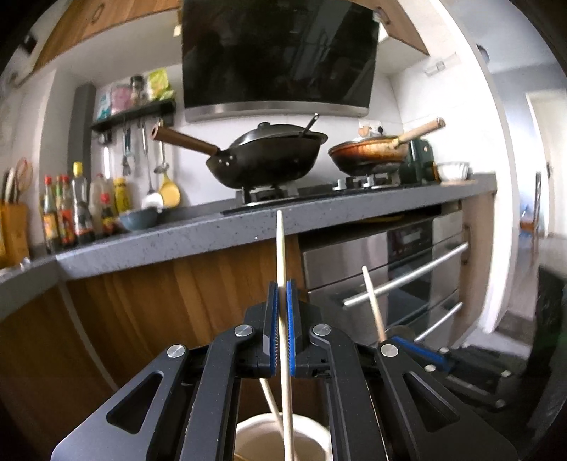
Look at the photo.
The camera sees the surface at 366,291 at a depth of 43.4 cm.
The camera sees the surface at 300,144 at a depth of 53.1 cm.
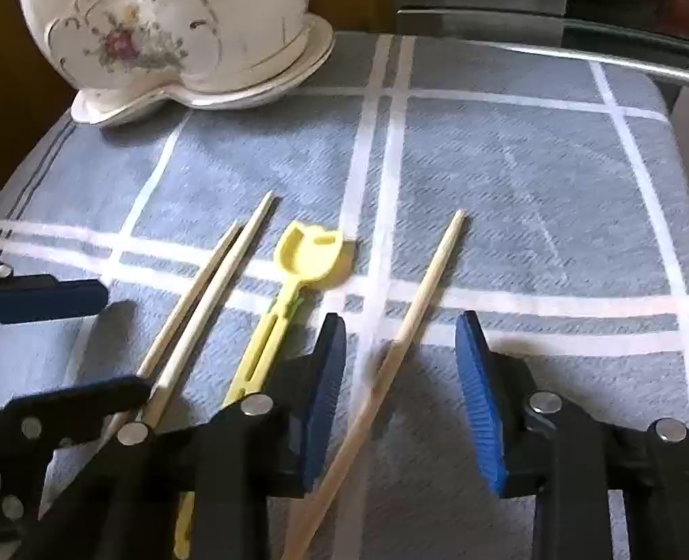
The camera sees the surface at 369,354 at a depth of 13.9 cm.
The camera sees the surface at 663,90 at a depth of 38.9 cm.
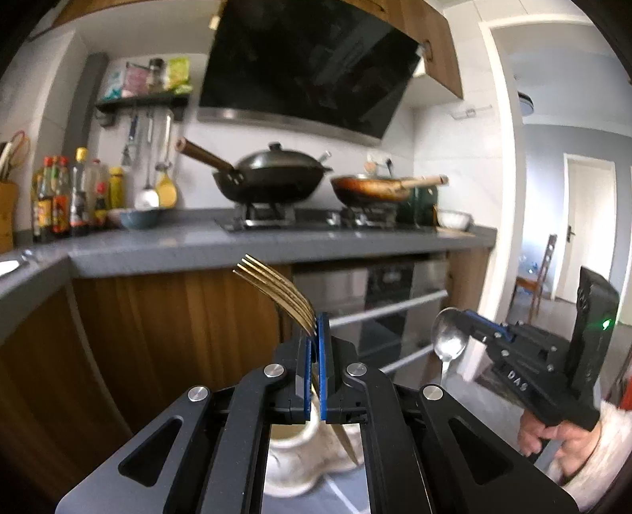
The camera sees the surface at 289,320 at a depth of 52.6 cm.
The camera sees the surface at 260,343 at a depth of 50.3 cm.
